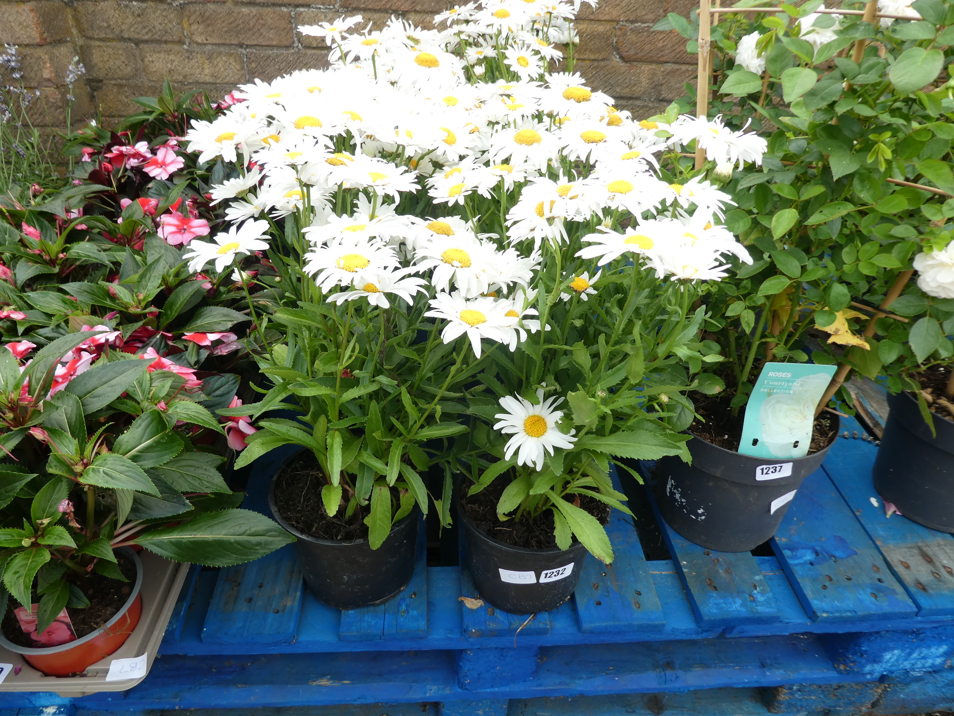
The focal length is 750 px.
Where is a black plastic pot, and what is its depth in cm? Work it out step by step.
Pixel: (729, 495)
Edge pixels: (656, 502), (821, 464)
Size in pixels = √((821 − 656)² + (502 − 464)²) = 169 px
Physical size ≈ 20.3 cm
Depth = focal length × physical size ÷ size in pixels = 750 × 20.3 ÷ 169 = 90.1 cm
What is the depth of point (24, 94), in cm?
125.5
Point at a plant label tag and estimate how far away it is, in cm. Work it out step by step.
Pixel: (783, 409)
Edge pixels: (759, 456), (808, 364)
Size in pixels = √((808 − 759)² + (456 − 364)²) = 104 px
Physical size ≈ 12.0 cm
Depth = focal length × physical size ÷ size in pixels = 750 × 12.0 ÷ 104 = 86.5 cm
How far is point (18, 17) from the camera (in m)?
1.209
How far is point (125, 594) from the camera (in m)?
0.768
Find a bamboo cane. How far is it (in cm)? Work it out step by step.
Pixel: (868, 333)
Edge pixels: (815, 413), (910, 270)
Size in pixels = √((910 − 815)² + (413 − 270)²) = 172 px
Physical size ≈ 19.5 cm
Depth = focal length × physical size ÷ size in pixels = 750 × 19.5 ÷ 172 = 85.0 cm
